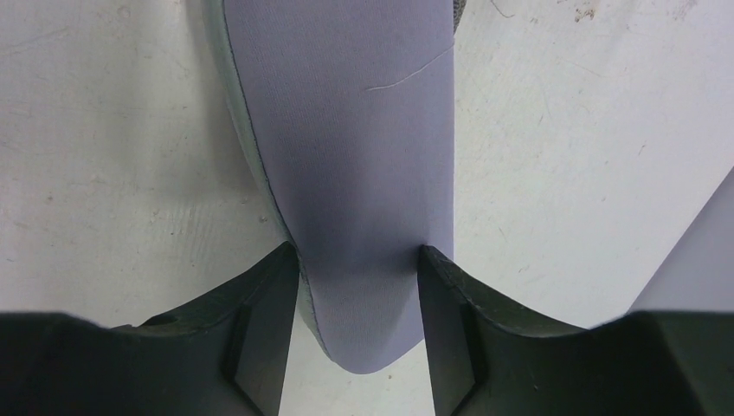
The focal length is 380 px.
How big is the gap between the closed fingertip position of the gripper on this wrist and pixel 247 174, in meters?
0.056

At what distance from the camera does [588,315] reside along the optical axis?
0.411m

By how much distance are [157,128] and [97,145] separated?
0.020m

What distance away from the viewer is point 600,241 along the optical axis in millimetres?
340

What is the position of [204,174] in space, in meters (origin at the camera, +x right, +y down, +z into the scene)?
(-0.064, -0.013, 0.149)

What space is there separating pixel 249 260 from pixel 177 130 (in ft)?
0.226

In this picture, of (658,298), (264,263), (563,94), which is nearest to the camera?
(264,263)

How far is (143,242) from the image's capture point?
0.151 metres

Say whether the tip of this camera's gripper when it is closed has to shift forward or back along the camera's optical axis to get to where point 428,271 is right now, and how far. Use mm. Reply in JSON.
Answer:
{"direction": "back", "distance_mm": 28}

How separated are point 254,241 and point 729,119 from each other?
0.433m

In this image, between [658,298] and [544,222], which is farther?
[658,298]

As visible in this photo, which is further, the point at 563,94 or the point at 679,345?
the point at 563,94

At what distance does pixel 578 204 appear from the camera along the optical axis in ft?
0.958

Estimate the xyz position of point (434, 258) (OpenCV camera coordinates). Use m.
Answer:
(0.023, 0.017, 0.123)

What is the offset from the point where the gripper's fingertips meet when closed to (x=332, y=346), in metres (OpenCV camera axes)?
(-0.010, 0.038, 0.003)

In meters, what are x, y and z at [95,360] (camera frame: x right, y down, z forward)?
(-0.029, 0.016, 0.040)

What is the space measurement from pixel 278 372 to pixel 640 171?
1.108 ft

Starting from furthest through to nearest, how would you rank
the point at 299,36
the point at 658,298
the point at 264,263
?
the point at 658,298
the point at 264,263
the point at 299,36

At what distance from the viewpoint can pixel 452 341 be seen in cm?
8.8

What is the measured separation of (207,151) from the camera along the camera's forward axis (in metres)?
0.146

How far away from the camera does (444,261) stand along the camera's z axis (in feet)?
0.396

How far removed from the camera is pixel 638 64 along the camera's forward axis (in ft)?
0.799

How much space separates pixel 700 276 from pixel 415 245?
18.14 inches

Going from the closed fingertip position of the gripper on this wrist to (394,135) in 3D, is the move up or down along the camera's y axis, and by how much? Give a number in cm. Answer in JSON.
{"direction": "up", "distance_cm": 4.0}

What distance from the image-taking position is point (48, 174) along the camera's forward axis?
0.125 meters

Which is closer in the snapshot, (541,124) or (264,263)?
(264,263)

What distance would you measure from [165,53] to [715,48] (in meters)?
0.366
